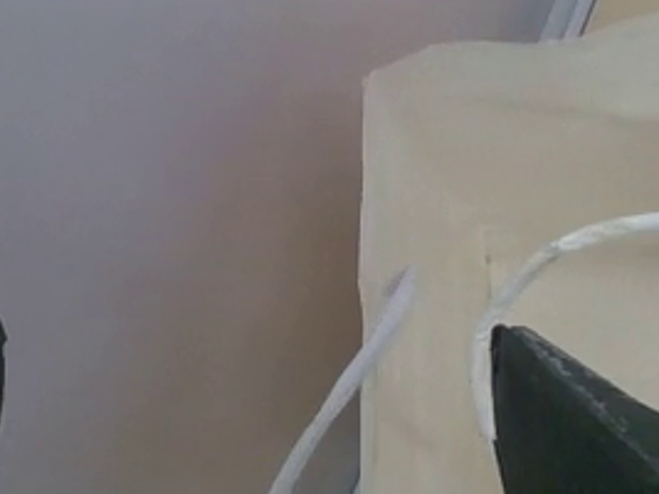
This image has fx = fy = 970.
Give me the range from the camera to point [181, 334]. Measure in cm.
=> ~34.2 cm
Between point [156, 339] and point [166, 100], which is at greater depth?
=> point [156, 339]
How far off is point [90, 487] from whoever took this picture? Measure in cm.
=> ~32.3 cm
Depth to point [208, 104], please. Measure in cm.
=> ~30.1 cm
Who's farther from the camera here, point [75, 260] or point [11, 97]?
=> point [75, 260]
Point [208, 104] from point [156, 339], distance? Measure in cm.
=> ~8.2 cm
